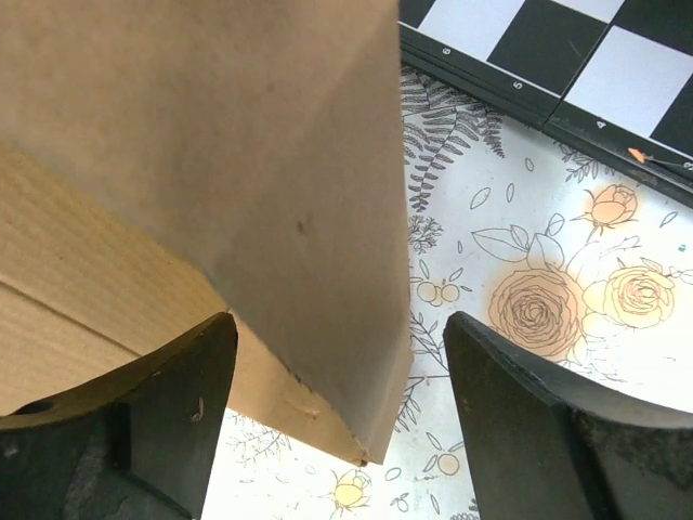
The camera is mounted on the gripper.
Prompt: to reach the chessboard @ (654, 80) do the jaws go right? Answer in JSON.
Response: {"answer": true}

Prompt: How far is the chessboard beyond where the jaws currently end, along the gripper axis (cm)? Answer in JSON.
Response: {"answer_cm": 9.2}

